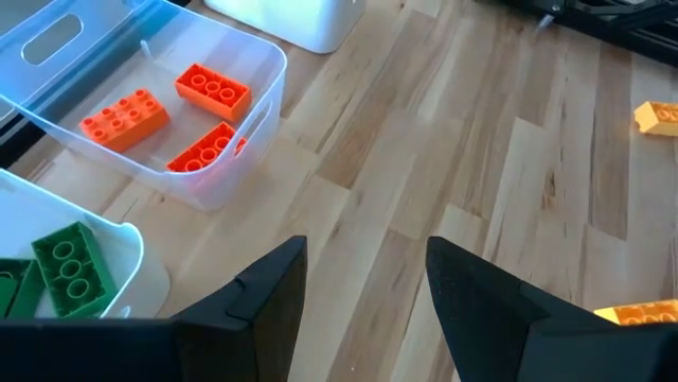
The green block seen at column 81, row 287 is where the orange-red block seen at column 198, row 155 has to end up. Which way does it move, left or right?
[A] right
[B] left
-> [B]
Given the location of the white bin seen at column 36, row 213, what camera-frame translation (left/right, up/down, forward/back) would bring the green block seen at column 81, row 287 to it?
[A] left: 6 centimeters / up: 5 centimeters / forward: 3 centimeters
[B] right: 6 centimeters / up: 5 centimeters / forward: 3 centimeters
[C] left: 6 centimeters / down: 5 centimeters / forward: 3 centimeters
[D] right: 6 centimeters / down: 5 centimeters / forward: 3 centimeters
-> [A]
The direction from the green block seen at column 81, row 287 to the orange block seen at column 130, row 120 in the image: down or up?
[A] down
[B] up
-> [B]
